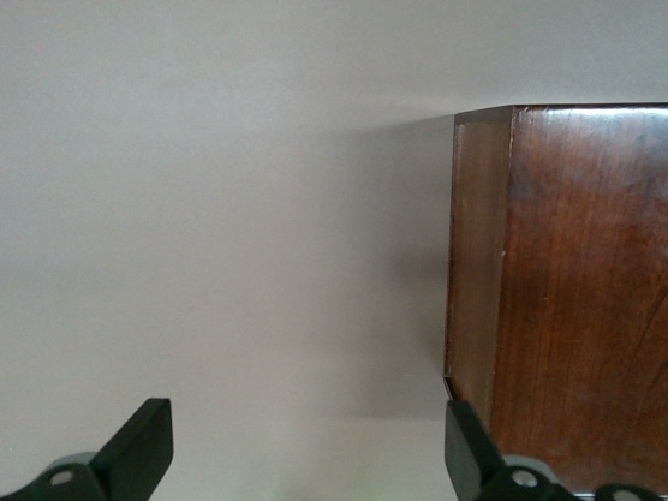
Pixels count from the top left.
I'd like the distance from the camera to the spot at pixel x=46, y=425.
67.9 cm
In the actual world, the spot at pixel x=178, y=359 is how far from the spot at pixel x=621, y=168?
56.6 cm
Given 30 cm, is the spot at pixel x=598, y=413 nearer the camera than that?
Nope
